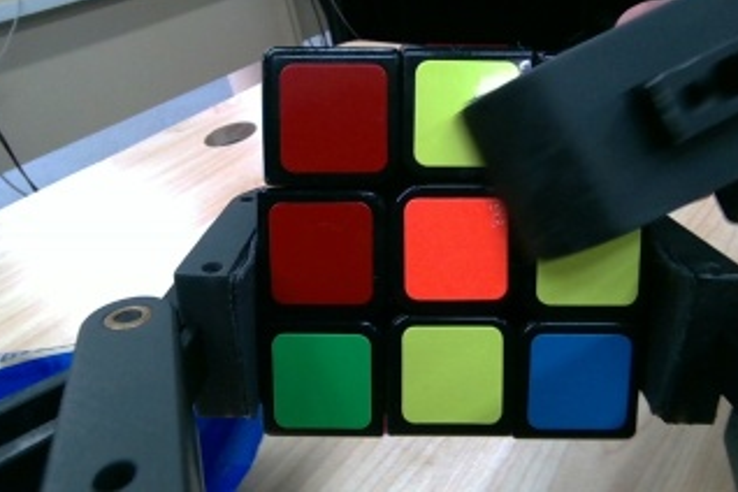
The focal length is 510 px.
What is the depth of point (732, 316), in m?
0.07
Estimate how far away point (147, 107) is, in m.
1.55
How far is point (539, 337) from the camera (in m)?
0.08
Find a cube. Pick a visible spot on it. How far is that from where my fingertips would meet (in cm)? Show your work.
Where the fingertips would meet: pixel (427, 222), depth ≈ 11.2 cm
Cube: pixel (446, 249), depth ≈ 7.6 cm
Forward = object depth - fingertip depth = 7.6 - 11.2 = -3.6 cm
Right of the fingertips ≈ 0.0 cm
Down from the fingertips ≈ 0.3 cm
Distance = √(forward² + right² + down²) = √((-3.6)² + 0.0² + 0.3²) = 3.6 cm
